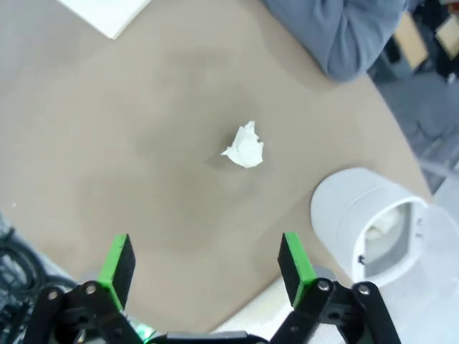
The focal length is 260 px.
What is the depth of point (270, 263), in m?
0.425
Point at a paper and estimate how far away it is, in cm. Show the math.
Location: (244, 152)
Edges: (236, 137), (262, 155)
Span in pixels = √((262 - 236)² + (155 - 137)²) = 32 px
Physical span ≈ 4.0 cm
Depth = focal length · physical span / span in pixels = 260 · 4.0 / 32 = 32.5 cm
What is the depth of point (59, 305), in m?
0.076
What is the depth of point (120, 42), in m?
0.294
